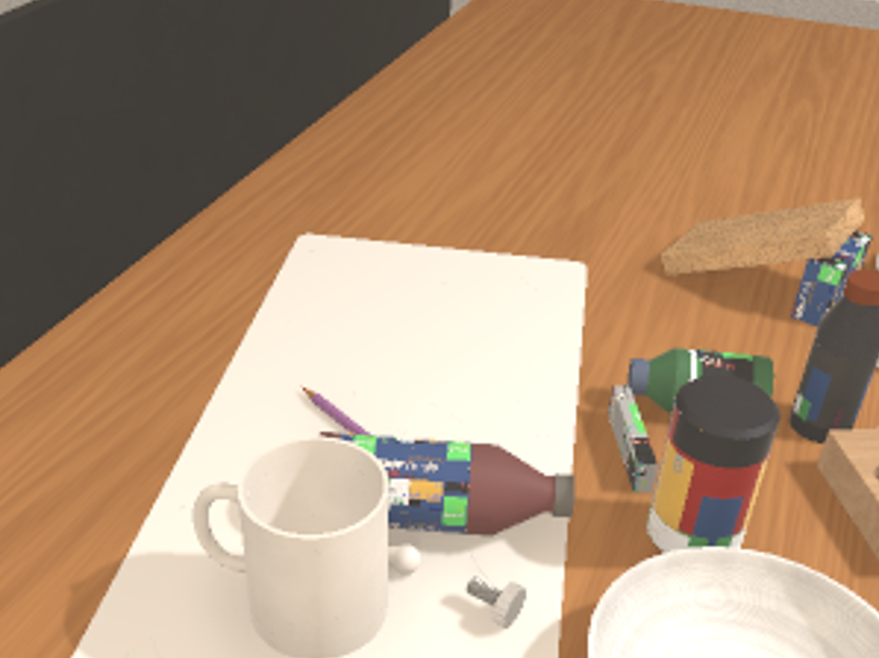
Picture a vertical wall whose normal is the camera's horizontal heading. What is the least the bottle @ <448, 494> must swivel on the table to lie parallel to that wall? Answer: 4°
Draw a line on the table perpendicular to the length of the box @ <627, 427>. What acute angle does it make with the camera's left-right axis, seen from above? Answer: 6°
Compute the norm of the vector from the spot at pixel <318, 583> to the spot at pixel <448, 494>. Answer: 5.1 in
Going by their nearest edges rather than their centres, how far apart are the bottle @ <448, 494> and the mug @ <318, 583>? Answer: 0.5 in
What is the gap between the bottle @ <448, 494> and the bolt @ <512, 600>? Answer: 1.5 in
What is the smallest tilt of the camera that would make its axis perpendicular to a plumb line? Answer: 33°
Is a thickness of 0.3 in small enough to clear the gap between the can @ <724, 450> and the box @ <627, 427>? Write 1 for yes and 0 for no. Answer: 1
